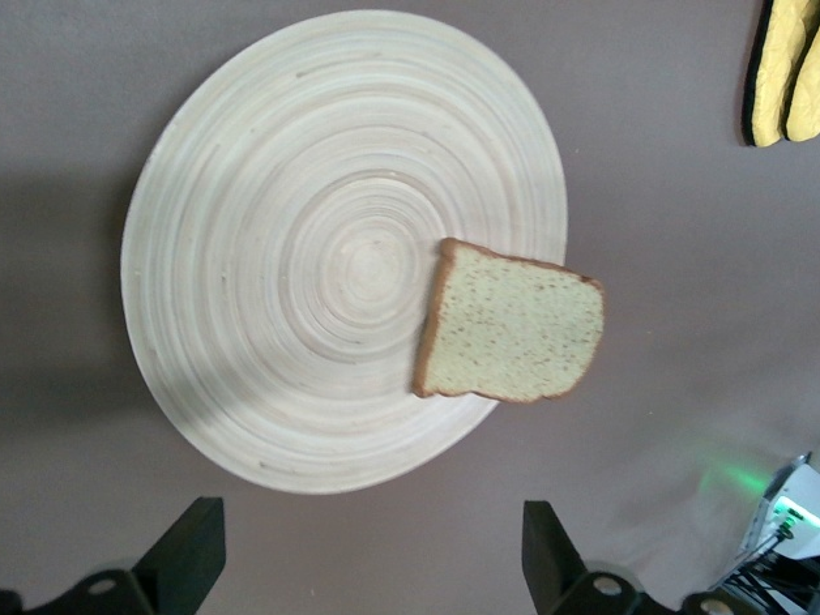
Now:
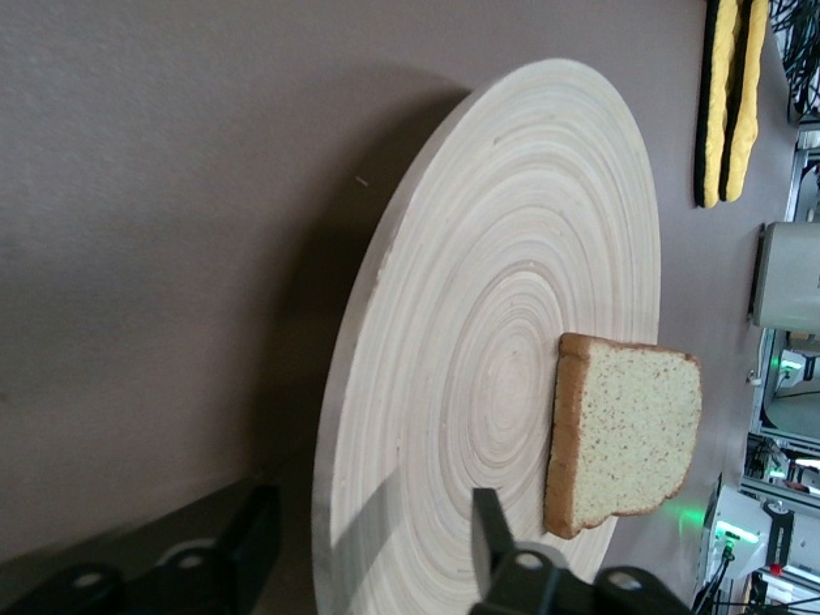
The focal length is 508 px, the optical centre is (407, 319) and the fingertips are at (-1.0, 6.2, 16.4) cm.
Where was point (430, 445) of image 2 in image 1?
[266, 287]
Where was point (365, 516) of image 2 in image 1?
[177, 305]
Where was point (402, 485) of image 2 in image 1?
[231, 303]
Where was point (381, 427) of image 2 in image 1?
[197, 257]
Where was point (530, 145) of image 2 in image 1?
[357, 77]
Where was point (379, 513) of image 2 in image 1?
[198, 311]
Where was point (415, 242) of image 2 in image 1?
[206, 142]
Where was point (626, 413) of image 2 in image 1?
[496, 313]
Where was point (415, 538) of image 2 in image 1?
[248, 343]
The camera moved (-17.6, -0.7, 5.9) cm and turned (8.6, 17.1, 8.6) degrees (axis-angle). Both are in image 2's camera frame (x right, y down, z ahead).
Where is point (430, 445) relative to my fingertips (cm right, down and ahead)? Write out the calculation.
Same point in image 1: (266, 287)
Lens distortion: small
Corrected for the turn = (266, 287) rotated by (-8.6, -17.1, -8.6) degrees = (83, 402)
Disparity in x = 83 − 430 = -347 px
Pixels from centre = 83 − 407 = -324 px
Depth = (focal length × move right − pixels from centre × move ahead) ÷ disparity = (508 × (-17.6) − (-324) × 5.9) ÷ (-347) = (-8940.8 − (-1911.6)) ÷ (-347) = -7029.2 ÷ (-347) = 20.3 cm
Right of the camera = (x − centre x) × depth ÷ focal length = (430 − 407) × 20.3 ÷ 508 = 0.9 cm
Down from the camera = (y − centre y) × depth ÷ focal length = (445 − 319) × 20.3 ÷ 508 = 5.0 cm
Offset = (right, down, depth) − fingertips = (0.9, 5.0, 20.3) − (-1.0, 6.2, 16.4) = (1.9, -1.2, 3.9) cm
Between the fingers? no
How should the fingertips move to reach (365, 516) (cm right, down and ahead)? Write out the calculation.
Same point in image 1: (177, 305)
Lens distortion: small
Corrected for the turn = (177, 305) rotated by (-8.6, -17.1, -8.6) degrees = (-40, 443)
Disparity in x = -40 − 365 = -405 px
Pixels from centre = -40 − 407 = -447 px
Depth = (focal length × move right − pixels from centre × move ahead) ÷ disparity = (508 × (-17.6) − (-447) × 5.9) ÷ (-405) = (-8940.8 − (-2637.3)) ÷ (-405) = -6303.5 ÷ (-405) = 15.6 cm
Right of the camera = (x − centre x) × depth ÷ focal length = (365 − 407) × 15.6 ÷ 508 = -1.3 cm
Down from the camera = (y − centre y) × depth ÷ focal length = (516 − 319) × 15.6 ÷ 508 = 6.0 cm
Offset = (right, down, depth) − fingertips = (-1.3, 6.0, 15.6) − (-1.0, 6.2, 16.4) = (-0.3, -0.2, -0.8) cm
Between the fingers? yes
